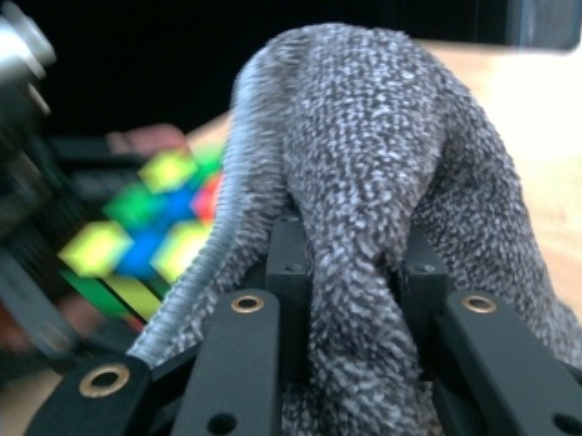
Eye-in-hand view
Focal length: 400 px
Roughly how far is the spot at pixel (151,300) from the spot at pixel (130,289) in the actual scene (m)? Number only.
0.007
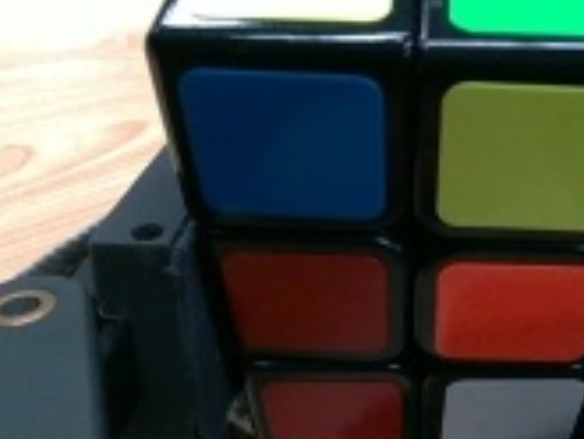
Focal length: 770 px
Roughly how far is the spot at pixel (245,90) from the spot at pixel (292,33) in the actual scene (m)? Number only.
0.007
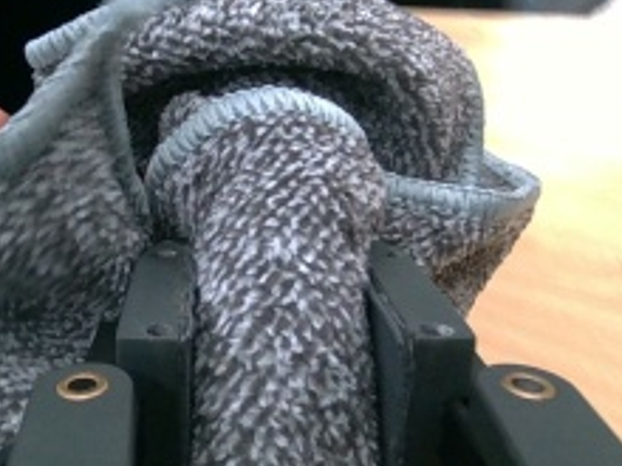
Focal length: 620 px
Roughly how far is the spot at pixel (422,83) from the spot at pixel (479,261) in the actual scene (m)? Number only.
0.041
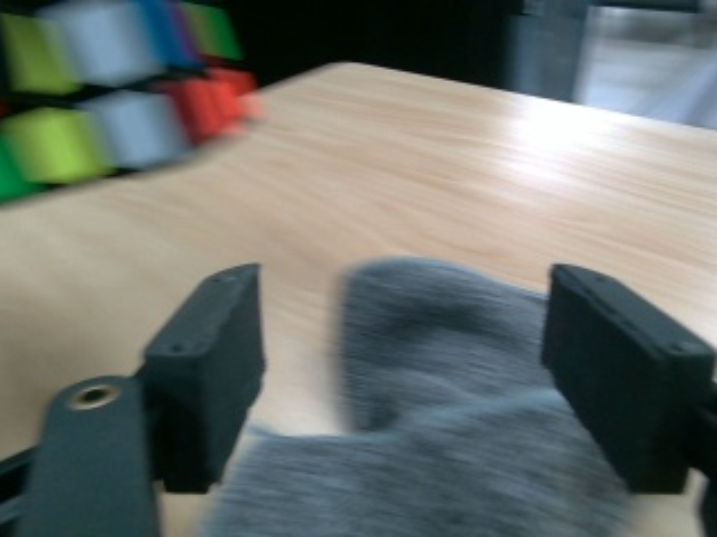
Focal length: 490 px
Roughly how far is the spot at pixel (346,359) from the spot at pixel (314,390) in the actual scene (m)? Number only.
0.029
